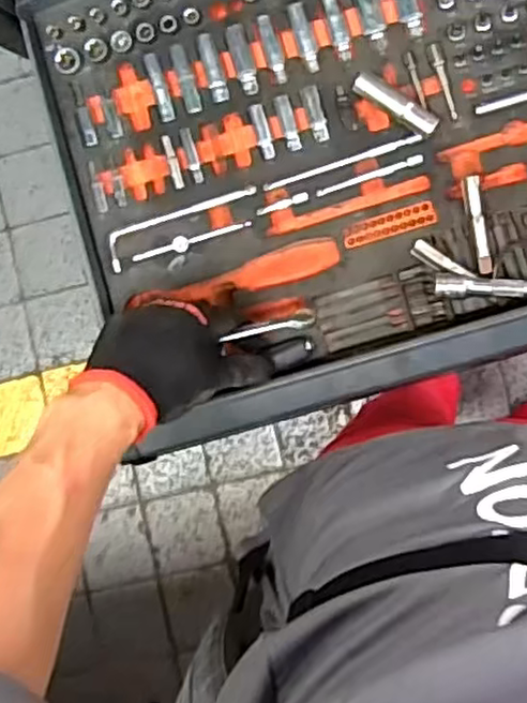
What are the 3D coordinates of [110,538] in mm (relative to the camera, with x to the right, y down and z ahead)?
(-303, 369, 1628)

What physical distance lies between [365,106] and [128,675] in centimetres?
140.0

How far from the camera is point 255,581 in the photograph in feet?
1.754

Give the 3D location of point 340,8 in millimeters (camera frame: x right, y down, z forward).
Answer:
(66, -304, 599)

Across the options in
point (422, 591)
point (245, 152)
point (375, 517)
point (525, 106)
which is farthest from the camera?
point (245, 152)

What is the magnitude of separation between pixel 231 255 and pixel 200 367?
0.137 metres

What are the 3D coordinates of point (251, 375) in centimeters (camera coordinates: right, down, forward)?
(-0.8, 1.7, 61.6)

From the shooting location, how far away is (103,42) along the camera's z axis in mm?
653

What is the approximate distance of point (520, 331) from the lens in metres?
0.566

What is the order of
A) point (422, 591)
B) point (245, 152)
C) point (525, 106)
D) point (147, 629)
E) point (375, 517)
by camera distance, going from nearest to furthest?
point (422, 591)
point (375, 517)
point (525, 106)
point (245, 152)
point (147, 629)

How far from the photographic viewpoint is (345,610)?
0.401 m

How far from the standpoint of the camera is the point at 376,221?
611 mm

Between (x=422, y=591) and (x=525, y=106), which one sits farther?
(x=525, y=106)

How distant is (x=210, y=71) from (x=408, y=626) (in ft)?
1.589

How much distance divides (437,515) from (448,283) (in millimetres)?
198

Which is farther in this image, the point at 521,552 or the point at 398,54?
the point at 398,54

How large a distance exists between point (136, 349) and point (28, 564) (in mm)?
169

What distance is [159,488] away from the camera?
5.216 feet

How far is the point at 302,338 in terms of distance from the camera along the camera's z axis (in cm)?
64.0

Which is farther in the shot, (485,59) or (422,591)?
(485,59)

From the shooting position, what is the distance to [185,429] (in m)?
0.657

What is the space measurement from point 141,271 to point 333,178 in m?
0.195

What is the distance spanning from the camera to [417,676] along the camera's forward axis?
1.064ft
